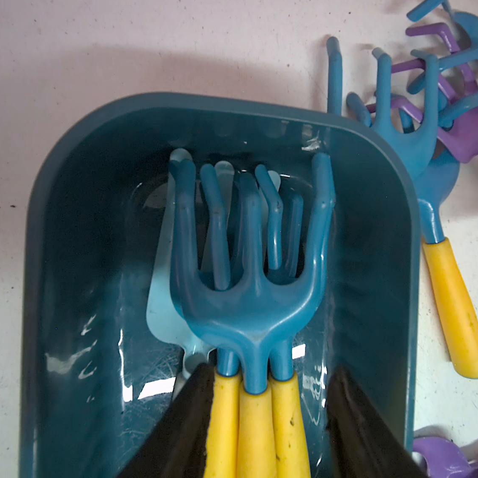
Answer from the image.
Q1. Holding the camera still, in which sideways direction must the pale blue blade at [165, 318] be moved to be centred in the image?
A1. Right

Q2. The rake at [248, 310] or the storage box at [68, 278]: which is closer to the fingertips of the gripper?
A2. The rake

